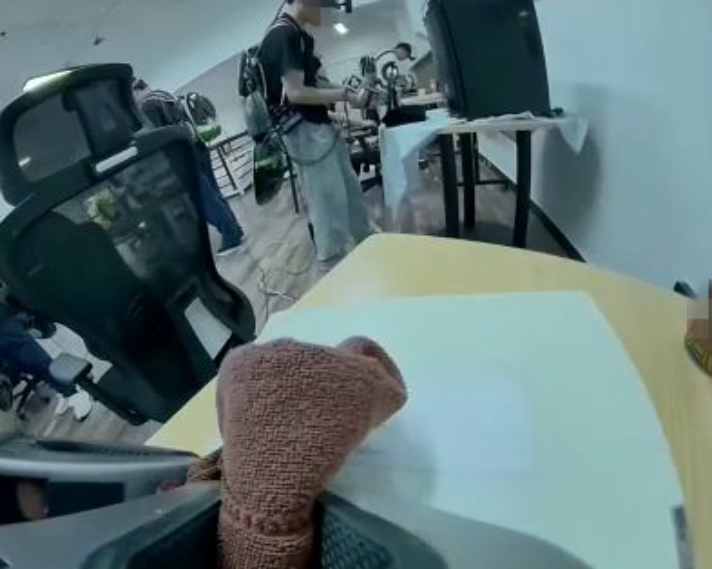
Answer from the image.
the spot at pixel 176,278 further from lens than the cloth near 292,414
yes
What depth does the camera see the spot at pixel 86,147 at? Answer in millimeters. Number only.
301
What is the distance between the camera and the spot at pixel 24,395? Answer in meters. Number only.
1.10
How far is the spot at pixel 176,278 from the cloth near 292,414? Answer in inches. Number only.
26
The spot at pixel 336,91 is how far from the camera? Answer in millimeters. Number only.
1162
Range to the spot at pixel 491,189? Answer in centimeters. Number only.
247
